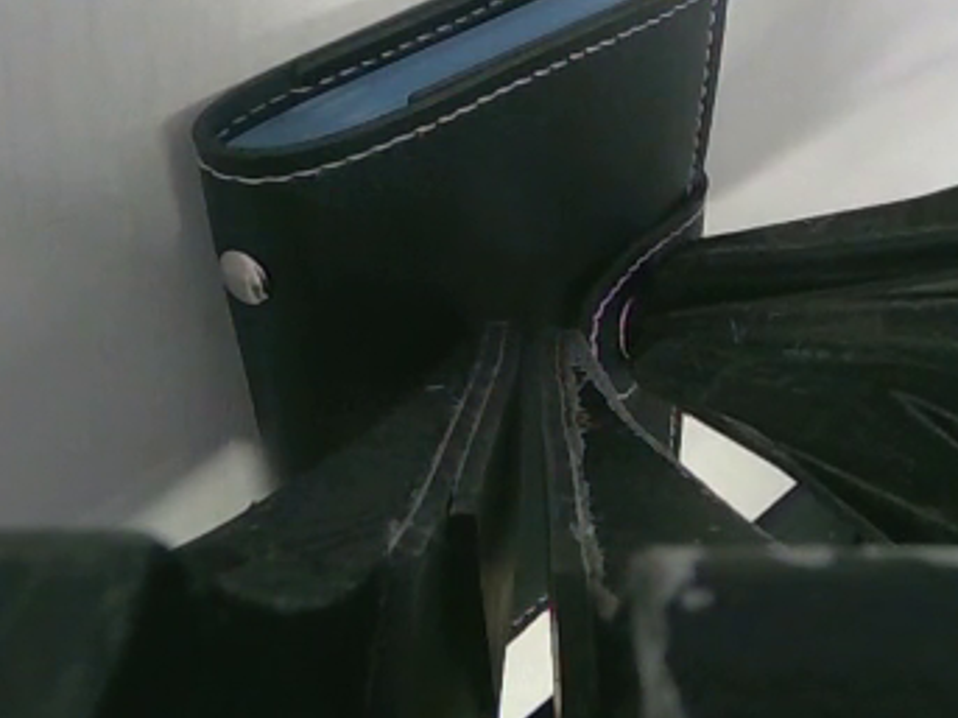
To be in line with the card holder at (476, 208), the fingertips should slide 6 millimeters to the left.
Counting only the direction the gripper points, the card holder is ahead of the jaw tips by 5 millimeters.
